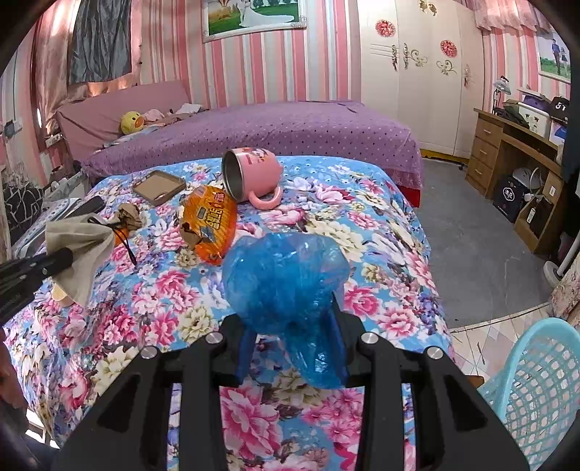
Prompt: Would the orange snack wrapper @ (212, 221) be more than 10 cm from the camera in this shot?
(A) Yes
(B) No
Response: A

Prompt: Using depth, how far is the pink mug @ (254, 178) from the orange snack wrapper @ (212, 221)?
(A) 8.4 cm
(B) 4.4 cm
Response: A

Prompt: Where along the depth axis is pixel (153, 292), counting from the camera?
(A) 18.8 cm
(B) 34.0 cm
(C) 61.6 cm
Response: A

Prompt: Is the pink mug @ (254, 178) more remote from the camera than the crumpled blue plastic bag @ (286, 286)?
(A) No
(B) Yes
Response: B

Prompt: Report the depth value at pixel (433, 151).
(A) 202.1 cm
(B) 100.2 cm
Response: A

